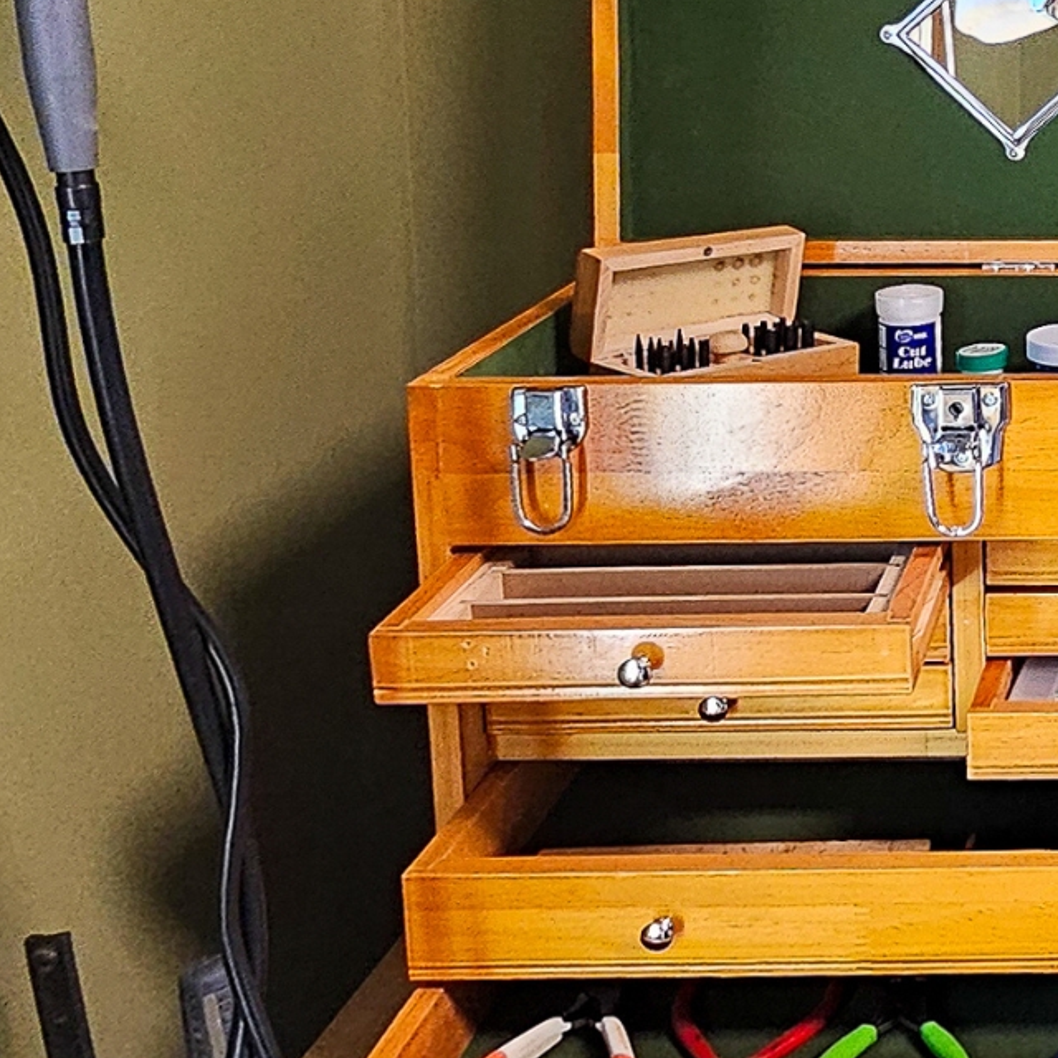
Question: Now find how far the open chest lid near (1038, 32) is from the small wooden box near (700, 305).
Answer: about 0.8 ft

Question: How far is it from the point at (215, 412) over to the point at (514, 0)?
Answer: about 1.2 ft

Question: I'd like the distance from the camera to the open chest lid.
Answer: about 6.6 ft

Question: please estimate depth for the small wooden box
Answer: about 6.4 ft

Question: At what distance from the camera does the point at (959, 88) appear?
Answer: about 6.7 ft

